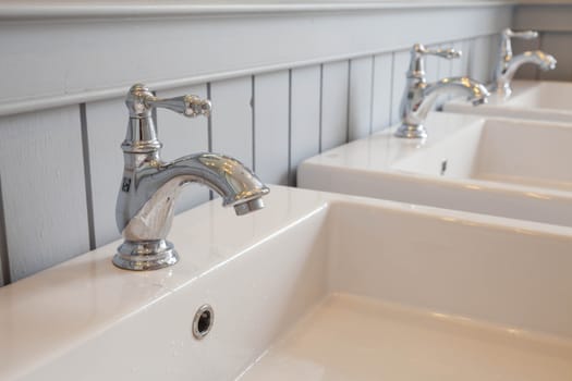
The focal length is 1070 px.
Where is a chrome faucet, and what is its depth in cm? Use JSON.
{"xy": [168, 182], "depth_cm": 84.6}
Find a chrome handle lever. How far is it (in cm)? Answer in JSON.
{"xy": [175, 105], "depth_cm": 81.4}
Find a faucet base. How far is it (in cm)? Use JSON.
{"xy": [145, 255], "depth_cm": 87.3}
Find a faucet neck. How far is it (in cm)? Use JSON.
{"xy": [141, 136], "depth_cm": 84.9}
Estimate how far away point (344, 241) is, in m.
1.068
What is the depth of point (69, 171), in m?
0.880
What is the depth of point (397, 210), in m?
1.034
